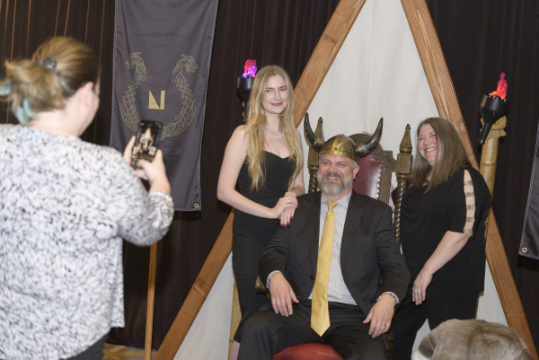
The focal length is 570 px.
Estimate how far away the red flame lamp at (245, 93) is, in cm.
366.8
